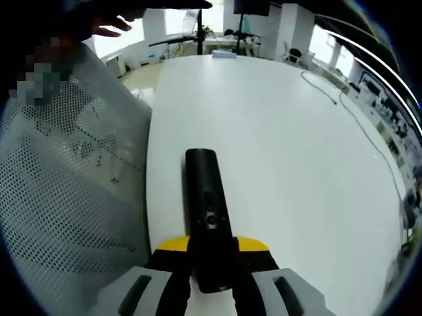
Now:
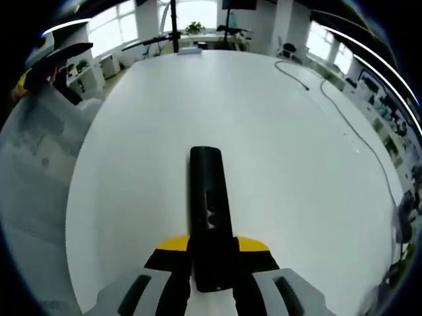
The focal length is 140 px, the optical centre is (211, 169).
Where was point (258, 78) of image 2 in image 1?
[301, 91]
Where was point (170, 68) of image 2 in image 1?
[219, 70]
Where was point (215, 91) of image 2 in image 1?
[283, 102]
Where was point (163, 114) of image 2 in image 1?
[256, 119]
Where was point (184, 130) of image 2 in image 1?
[285, 138]
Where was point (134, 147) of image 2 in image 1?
[247, 150]
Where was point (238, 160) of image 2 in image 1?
[327, 166]
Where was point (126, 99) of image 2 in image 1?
[191, 94]
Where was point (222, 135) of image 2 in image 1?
[312, 146]
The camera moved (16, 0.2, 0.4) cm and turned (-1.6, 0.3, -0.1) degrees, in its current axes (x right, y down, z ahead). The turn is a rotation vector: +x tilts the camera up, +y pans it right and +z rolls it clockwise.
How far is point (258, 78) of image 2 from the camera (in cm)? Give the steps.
Match in image 1: (301, 91)
Lens distortion: too large to triangulate
Depth ≈ 32.5 cm
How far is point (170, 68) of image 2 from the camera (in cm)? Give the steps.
Match in image 1: (219, 70)
Lens distortion: too large to triangulate
Depth ≈ 35.8 cm
